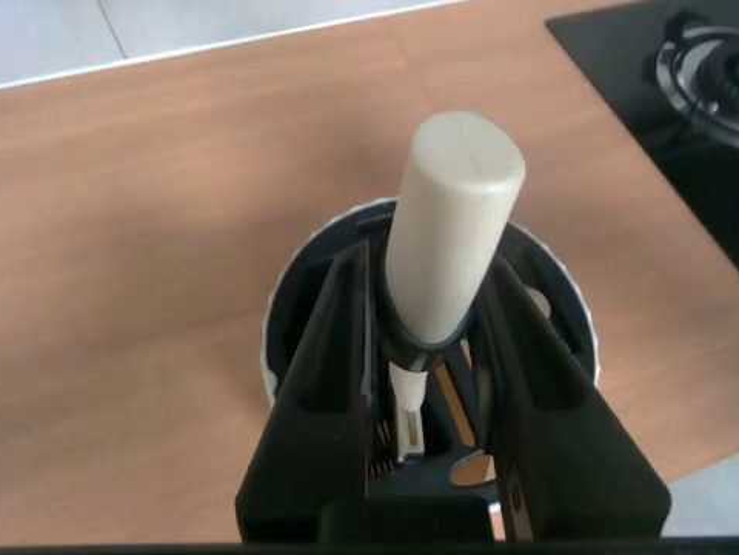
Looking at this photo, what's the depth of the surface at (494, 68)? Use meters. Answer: ~0.564 meters.
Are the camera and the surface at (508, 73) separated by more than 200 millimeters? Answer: Yes.
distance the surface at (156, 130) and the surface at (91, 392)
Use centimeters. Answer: ~25.6 centimeters.
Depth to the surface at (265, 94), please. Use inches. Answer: ~20.4 inches.
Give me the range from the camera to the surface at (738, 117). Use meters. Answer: ~0.539 meters.
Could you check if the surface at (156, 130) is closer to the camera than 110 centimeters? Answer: Yes.
